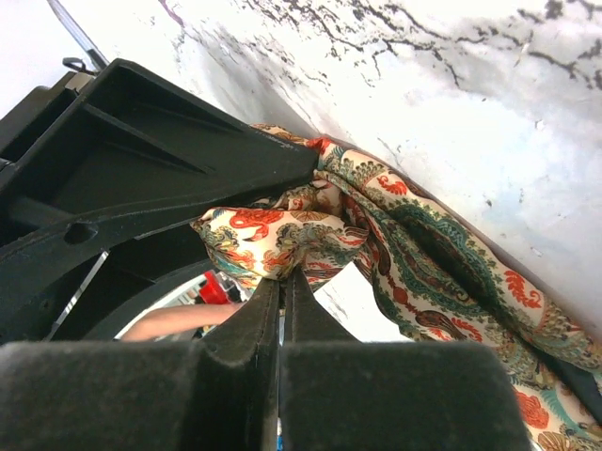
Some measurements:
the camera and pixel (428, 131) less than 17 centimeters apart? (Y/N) Y
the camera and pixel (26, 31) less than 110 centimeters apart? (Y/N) Y
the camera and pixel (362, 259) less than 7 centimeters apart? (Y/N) N
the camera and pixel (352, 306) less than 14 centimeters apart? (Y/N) N
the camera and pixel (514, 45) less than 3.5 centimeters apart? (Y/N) N
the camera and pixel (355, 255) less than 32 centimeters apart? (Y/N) Y
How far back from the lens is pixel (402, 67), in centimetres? about 8.7 centimeters
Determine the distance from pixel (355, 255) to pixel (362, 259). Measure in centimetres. about 1.7 centimeters
